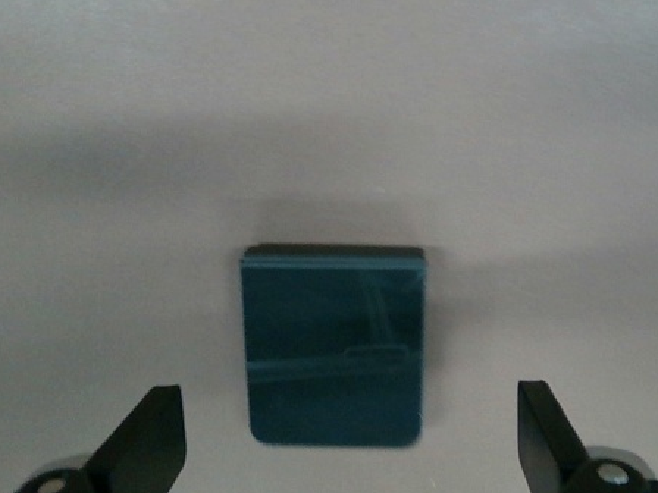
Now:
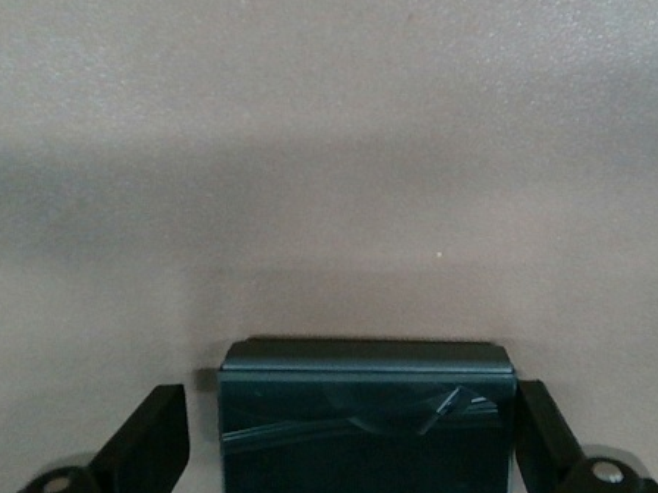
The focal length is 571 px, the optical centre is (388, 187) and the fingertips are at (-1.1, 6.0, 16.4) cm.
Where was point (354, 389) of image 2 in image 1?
[325, 273]
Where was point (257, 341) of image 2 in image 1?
[266, 246]
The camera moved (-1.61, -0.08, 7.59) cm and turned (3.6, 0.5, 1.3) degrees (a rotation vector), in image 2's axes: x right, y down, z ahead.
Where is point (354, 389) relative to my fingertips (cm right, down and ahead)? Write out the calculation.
In image 1: (325, 273)
Lens distortion: small
Corrected for the turn = (325, 273) rotated by (-3.6, -0.5, -1.3) degrees = (322, 312)
Shift in y = 312 - 389 = -77 px
Pixels from centre = 312 - 187 = 125 px
Depth = (focal length · move down - pixels from centre · move ahead) / shift = (571 · (-0.08) - 125 · 7.59) / (-77) = (-45.68 - 948.75) / (-77) = -994.43 / (-77) = 12.9 cm
Right of the camera = (x - centre x) · depth / focal length = (354 - 388) · 12.9 / 571 = -0.8 cm
Down from the camera = (y - centre y) · depth / focal length = (389 - 187) · 12.9 / 571 = 4.6 cm
Offset = (right, down, depth) - fingertips = (-0.8, 4.6, 12.9) - (-1.1, 6.0, 16.4) = (0.3, -1.4, -3.5) cm
Between the fingers? maybe
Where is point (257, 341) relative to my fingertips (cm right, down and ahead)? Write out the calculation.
In image 1: (266, 246)
Lens distortion: small
Corrected for the turn = (266, 246) rotated by (-3.6, -0.5, -1.3) degrees = (261, 286)
Shift in y = 286 - 341 = -55 px
Pixels from centre = 286 - 187 = 99 px
Depth = (focal length · move down - pixels from centre · move ahead) / shift = (571 · (-0.08) - 99 · 7.59) / (-55) = (-45.68 - 751.41) / (-55) = -797.09 / (-55) = 14.5 cm
Right of the camera = (x - centre x) · depth / focal length = (257 - 388) · 14.5 / 571 = -3.3 cm
Down from the camera = (y - centre y) · depth / focal length = (341 - 187) · 14.5 / 571 = 3.9 cm
Offset = (right, down, depth) - fingertips = (-3.3, 3.9, 14.5) - (-1.1, 6.0, 16.4) = (-2.2, -2.1, -1.9) cm
Between the fingers? no
